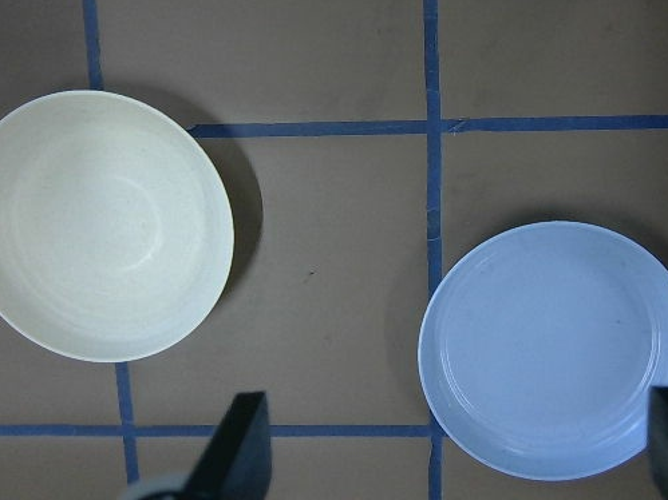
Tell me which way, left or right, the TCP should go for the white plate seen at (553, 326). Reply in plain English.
Looks like right.
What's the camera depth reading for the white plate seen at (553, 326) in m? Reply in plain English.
Approximately 0.474 meters.
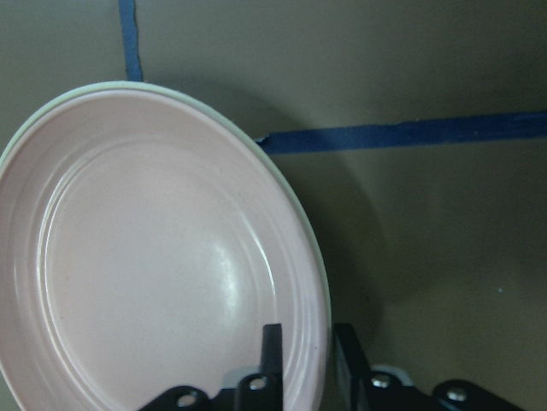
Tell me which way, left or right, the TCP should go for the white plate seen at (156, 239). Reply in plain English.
Looks like left.
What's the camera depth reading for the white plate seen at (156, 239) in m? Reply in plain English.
Approximately 0.205 meters.
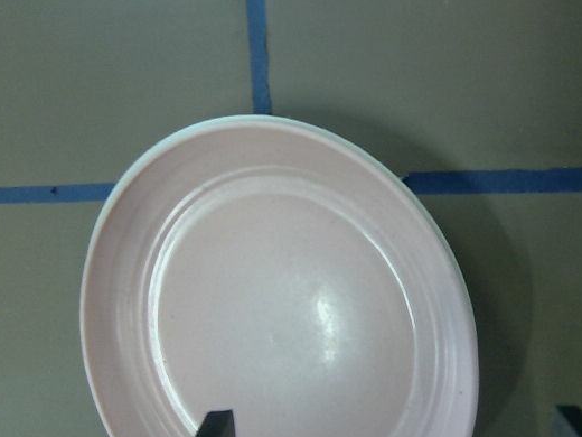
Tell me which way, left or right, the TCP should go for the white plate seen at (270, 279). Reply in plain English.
Looks like left.
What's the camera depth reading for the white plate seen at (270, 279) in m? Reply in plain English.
Approximately 0.258 meters.
